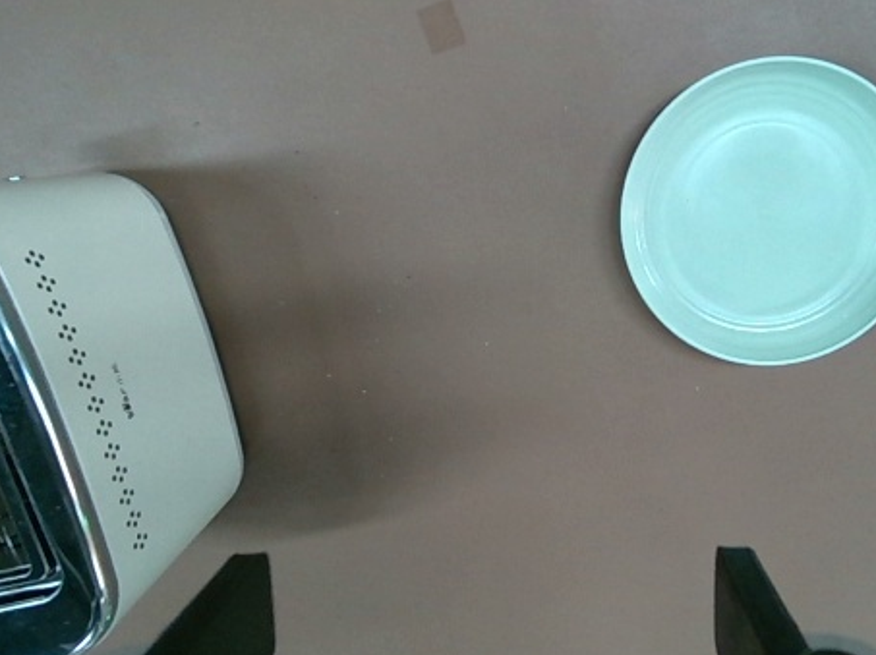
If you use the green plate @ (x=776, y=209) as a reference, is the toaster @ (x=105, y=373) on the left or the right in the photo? left
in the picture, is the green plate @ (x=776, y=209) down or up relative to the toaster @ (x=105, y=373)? up
